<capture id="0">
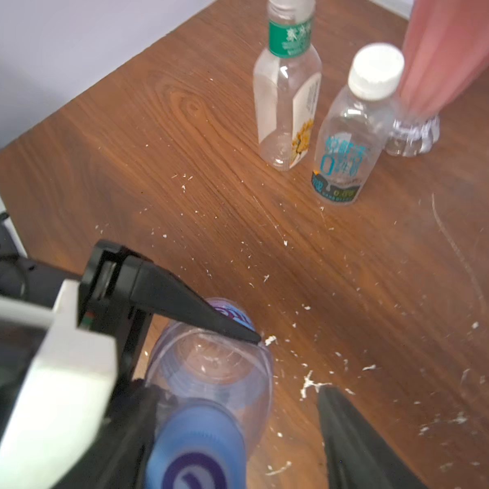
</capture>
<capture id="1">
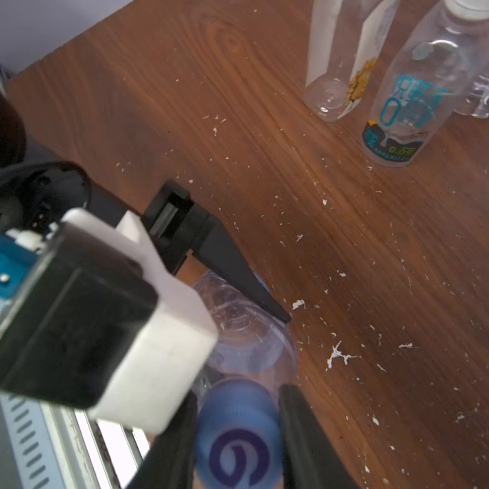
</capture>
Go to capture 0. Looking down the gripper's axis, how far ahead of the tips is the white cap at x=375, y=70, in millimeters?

207 mm more.

